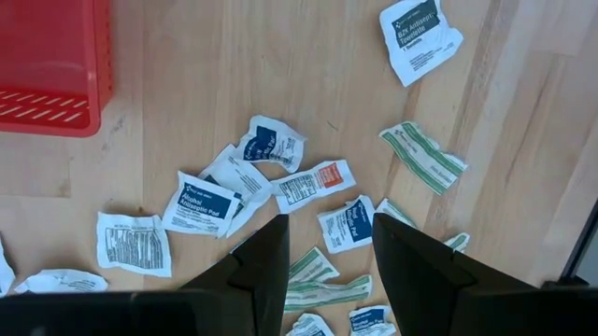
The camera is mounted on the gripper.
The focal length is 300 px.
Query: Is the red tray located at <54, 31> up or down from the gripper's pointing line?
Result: Up
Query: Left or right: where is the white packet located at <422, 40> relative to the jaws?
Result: Right
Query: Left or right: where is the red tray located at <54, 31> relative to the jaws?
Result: Left
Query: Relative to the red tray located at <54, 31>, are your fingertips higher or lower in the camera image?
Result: Lower
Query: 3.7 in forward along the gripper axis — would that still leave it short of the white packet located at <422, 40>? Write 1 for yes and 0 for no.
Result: 1
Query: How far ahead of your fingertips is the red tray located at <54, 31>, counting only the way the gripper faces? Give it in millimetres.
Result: 95 mm
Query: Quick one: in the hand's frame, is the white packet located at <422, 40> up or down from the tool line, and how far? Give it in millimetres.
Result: 70 mm up
